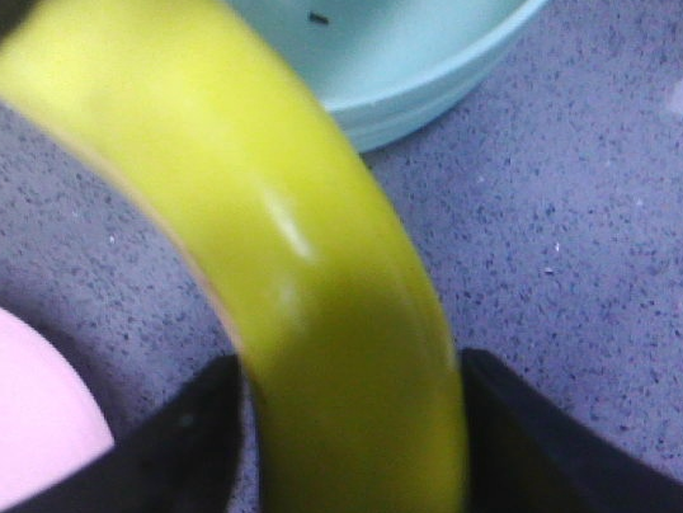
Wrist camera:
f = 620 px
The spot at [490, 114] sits 262 millimeters from the camera.
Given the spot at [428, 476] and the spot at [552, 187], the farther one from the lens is the spot at [552, 187].
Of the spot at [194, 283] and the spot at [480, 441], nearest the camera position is the spot at [480, 441].
